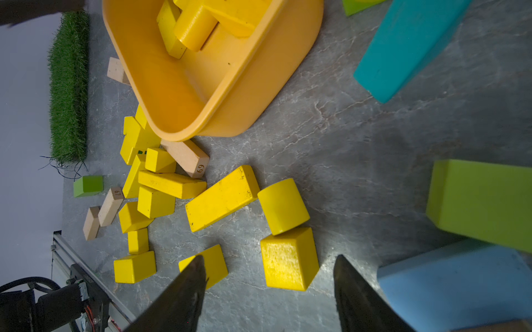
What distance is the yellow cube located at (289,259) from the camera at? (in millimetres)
Around 121 mm.
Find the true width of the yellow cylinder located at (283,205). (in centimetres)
Around 2.8 cm.
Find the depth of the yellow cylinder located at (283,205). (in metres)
Around 0.129 m.
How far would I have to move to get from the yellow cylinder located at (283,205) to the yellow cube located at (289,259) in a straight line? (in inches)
Around 1.3 in.
